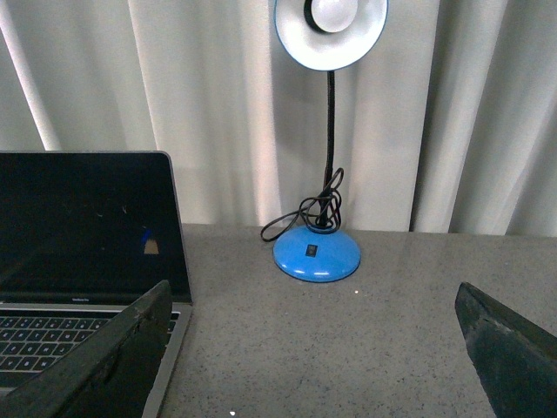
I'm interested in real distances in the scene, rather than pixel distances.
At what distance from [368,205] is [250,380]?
0.357 metres

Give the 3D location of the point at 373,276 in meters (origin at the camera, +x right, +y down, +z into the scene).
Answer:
(0.142, 0.095, 0.521)

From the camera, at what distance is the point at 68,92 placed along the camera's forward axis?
551 millimetres

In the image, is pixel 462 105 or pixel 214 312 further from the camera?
pixel 462 105

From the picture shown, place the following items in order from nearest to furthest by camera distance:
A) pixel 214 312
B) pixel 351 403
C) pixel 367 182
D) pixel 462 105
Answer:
pixel 351 403 → pixel 214 312 → pixel 462 105 → pixel 367 182

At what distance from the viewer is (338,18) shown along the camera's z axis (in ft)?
1.165

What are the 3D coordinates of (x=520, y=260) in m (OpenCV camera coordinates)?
(0.389, 0.077, 0.554)

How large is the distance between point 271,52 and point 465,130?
1.020 ft

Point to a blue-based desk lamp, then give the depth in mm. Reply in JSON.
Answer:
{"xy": [318, 252], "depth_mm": 524}

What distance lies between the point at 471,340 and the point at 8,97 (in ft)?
2.333

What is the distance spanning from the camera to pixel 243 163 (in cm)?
61.6

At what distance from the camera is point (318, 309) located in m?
0.462

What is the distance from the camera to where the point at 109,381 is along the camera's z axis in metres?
0.070

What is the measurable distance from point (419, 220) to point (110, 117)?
57.4 centimetres

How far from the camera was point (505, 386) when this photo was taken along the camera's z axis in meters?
0.080

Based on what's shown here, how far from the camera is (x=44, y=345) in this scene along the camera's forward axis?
0.403 meters

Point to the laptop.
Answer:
(87, 236)

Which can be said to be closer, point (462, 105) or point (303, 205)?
point (462, 105)

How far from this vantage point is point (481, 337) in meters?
0.087
